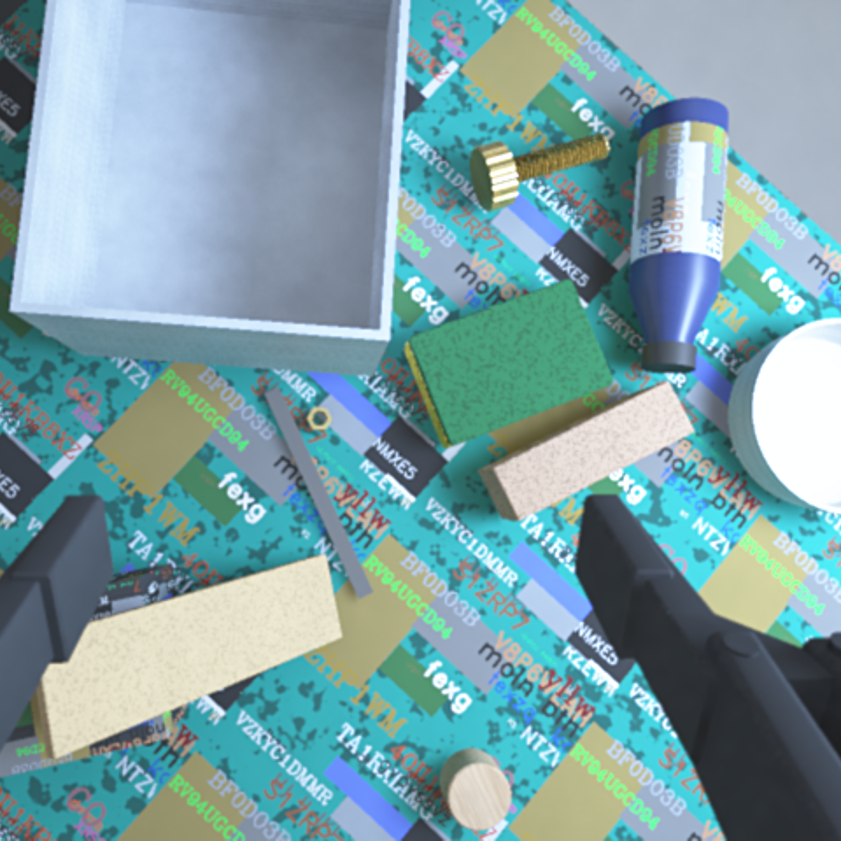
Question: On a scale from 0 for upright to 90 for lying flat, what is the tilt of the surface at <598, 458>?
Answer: 90°.

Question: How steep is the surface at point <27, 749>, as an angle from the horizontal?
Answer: 0°.

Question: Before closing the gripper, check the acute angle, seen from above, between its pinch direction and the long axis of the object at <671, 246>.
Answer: 84°.

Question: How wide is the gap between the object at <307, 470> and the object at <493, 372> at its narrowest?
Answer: 7.4 centimetres.

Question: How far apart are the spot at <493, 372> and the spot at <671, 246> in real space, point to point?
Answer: 12.3 centimetres.

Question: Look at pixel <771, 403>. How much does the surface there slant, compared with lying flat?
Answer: 0°.

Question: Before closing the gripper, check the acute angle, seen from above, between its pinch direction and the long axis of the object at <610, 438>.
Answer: 26°.

